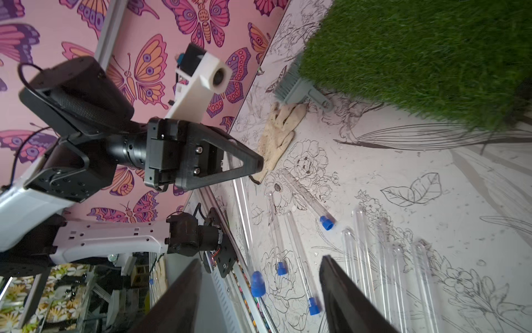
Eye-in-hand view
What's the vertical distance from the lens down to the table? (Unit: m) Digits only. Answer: 0.310
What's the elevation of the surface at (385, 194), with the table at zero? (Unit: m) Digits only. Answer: 0.000
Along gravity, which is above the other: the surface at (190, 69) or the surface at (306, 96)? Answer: surface at (190, 69)
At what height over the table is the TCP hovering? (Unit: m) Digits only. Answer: 0.237
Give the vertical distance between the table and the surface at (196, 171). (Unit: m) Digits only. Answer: 0.236
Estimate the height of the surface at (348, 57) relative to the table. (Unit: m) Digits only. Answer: 0.039
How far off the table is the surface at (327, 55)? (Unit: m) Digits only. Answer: 0.039
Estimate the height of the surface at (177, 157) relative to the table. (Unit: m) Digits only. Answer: 0.256
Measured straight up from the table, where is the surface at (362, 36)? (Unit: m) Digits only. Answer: 0.040
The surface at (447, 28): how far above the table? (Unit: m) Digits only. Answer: 0.037
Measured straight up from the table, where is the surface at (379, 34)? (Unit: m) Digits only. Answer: 0.039
